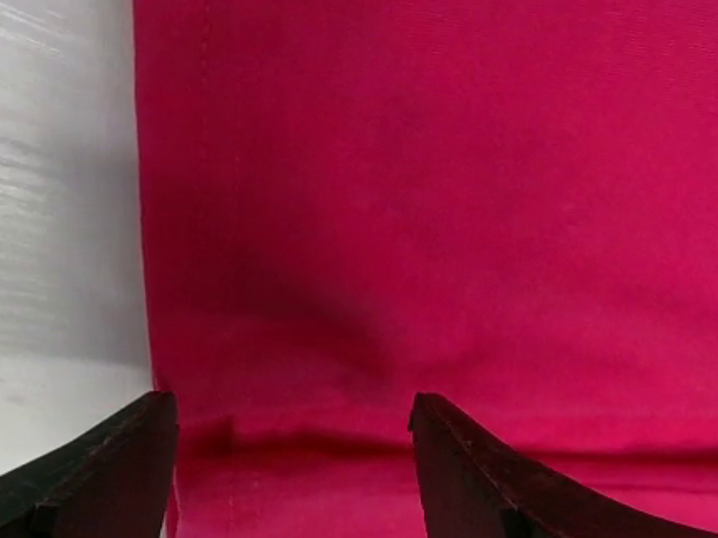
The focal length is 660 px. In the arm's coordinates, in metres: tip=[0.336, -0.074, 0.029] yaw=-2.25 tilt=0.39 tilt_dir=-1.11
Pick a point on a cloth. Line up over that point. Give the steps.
Cloth: pixel (520, 172)
Spot straight below the gripper: (285, 374)
Offset right in the picture ≈ 0.054 m
Offset up in the picture ≈ 0.048 m
Picture right, in the arm's axes = (cos(yaw), sin(yaw)) = (cos(-2.25), sin(-2.25)) = (-0.628, -0.778)
Picture up, in the arm's axes = (-sin(yaw), cos(yaw)) = (0.778, -0.628)
Move = offset right × picture right + offset up × picture up = 0.054 × (-0.628, -0.778) + 0.048 × (0.778, -0.628) = (0.003, -0.072) m
New position = tip + move = (0.336, -0.074) + (0.003, -0.072) = (0.339, -0.146) m
Distance to move = √(0.003² + (-0.072)²) = 0.072 m
Already lined up (within 0.02 m)? 0.072 ≥ 0.02, so no
